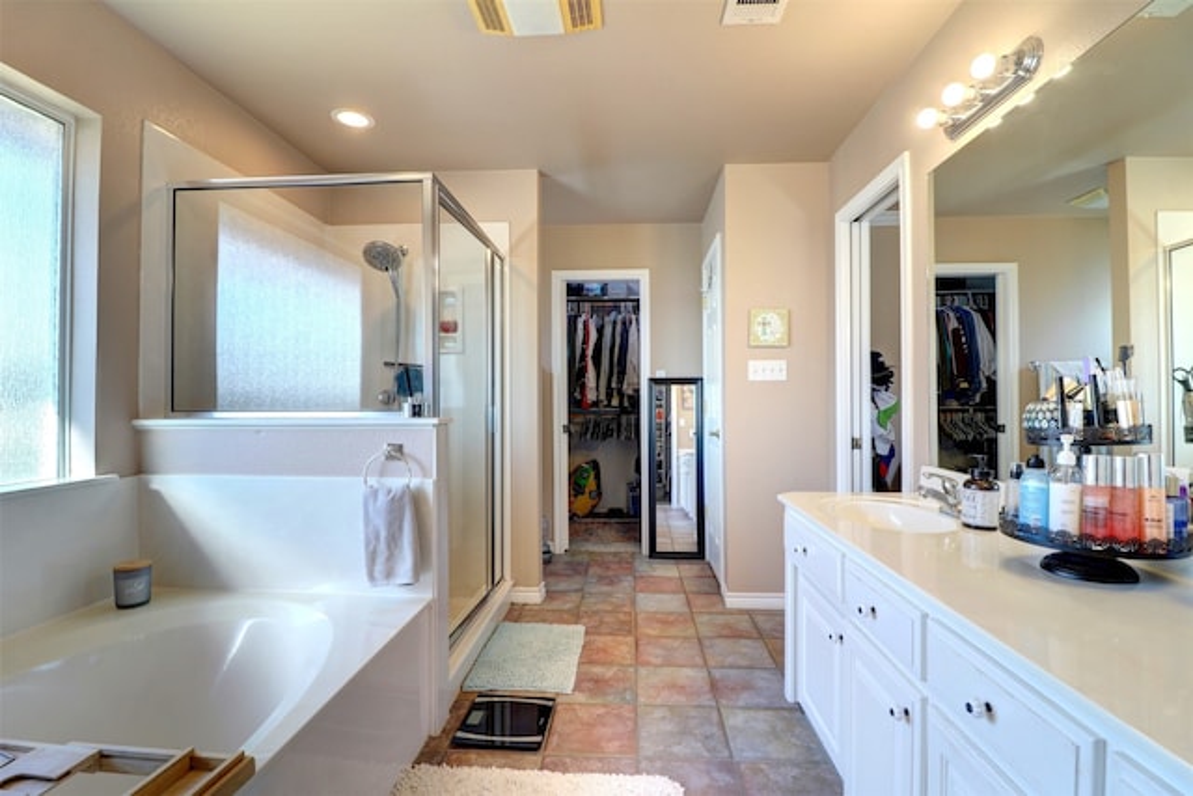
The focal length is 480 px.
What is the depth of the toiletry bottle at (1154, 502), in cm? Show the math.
Edge pixels: (1150, 452), (1155, 552)
Actual size ~ 19.7 cm
Size in the image = sqrt((1155 - 1150)**2 + (552 - 452)**2) = 100 px
Depth = focal length * actual size / size in the image = 480 * 19.7 / 100 = 94.6 cm
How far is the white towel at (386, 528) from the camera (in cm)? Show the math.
Edge pixels: (388, 483), (390, 585)
Actual size ~ 35.0 cm
Size in the image = sqrt((390 - 388)**2 + (585 - 483)**2) = 102 px
Depth = focal length * actual size / size in the image = 480 * 35.0 / 102 = 164.7 cm
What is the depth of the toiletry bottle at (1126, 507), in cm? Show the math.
Edge pixels: (1124, 455), (1124, 546)
Actual size ~ 18.0 cm
Size in the image = 546 - 455 = 91 px
Depth = focal length * actual size / size in the image = 480 * 18.0 / 91 = 94.9 cm
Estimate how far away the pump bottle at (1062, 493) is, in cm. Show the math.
Edge pixels: (1067, 433), (1063, 540)
Actual size ~ 22.8 cm
Size in the image = sqrt((1067 - 1063)**2 + (540 - 433)**2) = 107 px
Depth = focal length * actual size / size in the image = 480 * 22.8 / 107 = 102.3 cm
